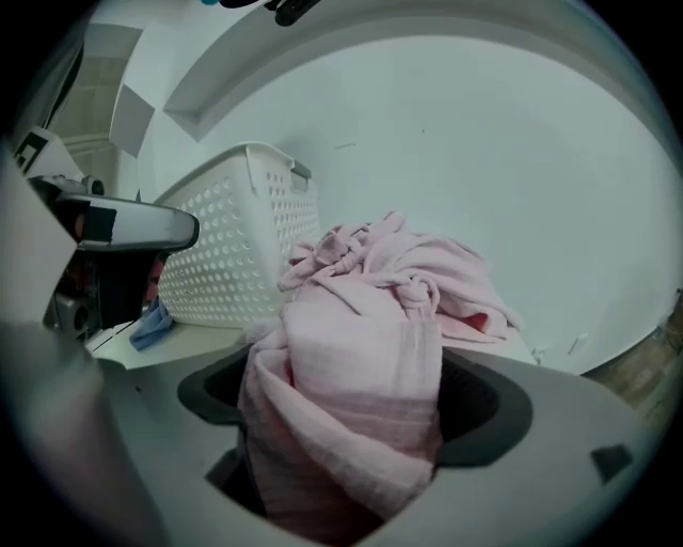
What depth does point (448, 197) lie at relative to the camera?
0.28m

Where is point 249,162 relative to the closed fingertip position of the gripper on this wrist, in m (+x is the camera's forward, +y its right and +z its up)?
(0.014, -0.078, 0.154)

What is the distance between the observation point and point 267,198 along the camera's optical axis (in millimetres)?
157

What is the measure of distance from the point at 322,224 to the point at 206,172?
0.964 feet

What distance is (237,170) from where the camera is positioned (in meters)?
0.12

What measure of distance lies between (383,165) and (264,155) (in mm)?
262

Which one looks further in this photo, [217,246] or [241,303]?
[241,303]

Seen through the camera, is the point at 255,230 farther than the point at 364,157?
No

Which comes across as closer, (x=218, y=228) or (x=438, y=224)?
(x=218, y=228)

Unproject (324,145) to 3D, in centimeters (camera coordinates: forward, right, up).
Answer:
(32.0, -3.8, 29.5)

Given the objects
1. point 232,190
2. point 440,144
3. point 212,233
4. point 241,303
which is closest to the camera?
point 232,190

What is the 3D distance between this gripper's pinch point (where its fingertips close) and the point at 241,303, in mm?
153

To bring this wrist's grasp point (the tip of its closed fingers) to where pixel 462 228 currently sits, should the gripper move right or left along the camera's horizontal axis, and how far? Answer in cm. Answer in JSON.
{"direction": "right", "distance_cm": 27.2}

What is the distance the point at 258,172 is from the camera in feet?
0.44

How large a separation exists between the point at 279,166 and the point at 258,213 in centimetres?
7.1

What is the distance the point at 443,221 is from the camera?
1.006 feet

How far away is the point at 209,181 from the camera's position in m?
0.12

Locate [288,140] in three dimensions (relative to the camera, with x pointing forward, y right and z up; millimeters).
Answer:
(337, -135, 339)

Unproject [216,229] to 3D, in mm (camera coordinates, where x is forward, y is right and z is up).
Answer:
(147, -136, 46)

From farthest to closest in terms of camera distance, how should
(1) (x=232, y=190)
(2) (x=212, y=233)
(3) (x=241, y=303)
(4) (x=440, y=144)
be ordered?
(4) (x=440, y=144) → (3) (x=241, y=303) → (2) (x=212, y=233) → (1) (x=232, y=190)

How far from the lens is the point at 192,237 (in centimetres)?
9.1

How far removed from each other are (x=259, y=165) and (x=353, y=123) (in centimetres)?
28.8

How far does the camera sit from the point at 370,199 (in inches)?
13.40

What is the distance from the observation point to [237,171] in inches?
4.74

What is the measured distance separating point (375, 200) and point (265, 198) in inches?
10.08

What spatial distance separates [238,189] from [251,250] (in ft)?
0.21
